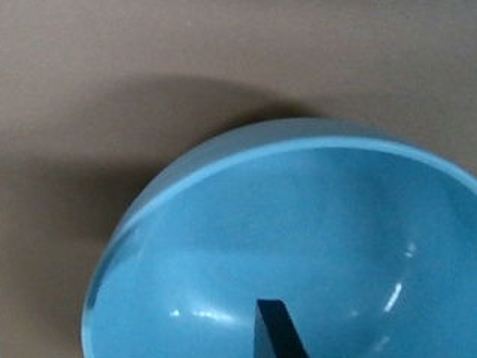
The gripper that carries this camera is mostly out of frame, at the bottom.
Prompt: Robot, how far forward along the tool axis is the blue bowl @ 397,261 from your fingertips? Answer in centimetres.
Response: 5.4 cm

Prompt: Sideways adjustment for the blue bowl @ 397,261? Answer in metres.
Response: Right by 0.099 m

